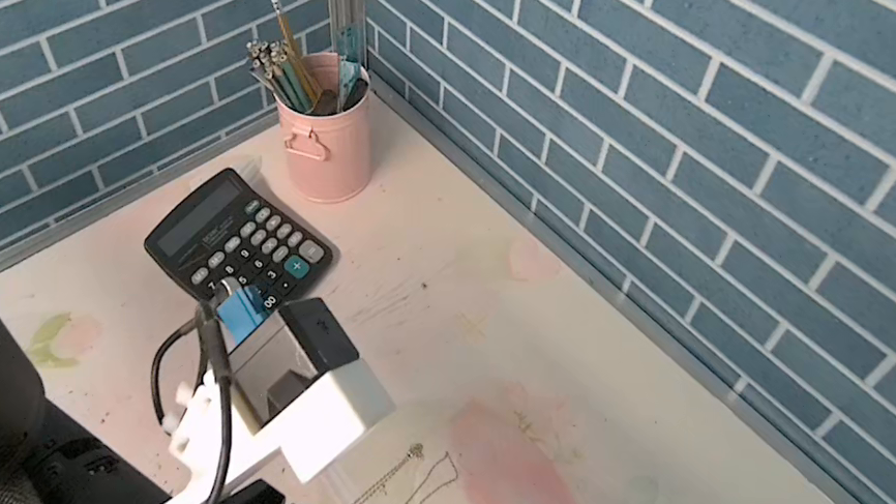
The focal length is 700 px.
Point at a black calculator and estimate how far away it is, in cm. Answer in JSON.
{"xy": [222, 237], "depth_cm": 67.8}
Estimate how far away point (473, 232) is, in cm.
71.7
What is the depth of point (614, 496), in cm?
54.9
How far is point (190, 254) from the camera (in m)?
0.665
